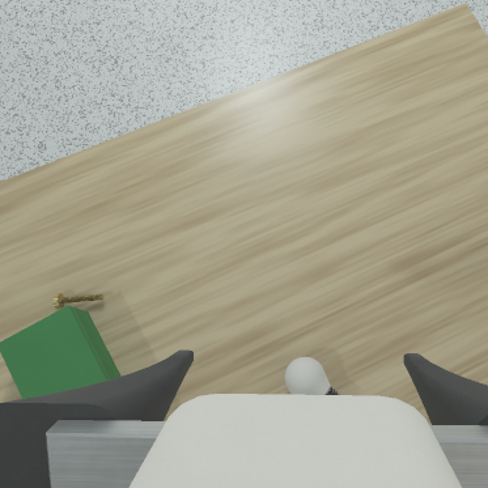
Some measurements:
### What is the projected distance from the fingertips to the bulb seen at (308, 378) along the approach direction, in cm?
10.0

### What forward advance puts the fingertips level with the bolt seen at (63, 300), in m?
0.127

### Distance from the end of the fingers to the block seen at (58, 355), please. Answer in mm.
166

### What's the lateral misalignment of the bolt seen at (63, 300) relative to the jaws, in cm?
left by 14.5

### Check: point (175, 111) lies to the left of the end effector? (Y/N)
Y.

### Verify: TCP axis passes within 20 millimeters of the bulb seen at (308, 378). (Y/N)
N.

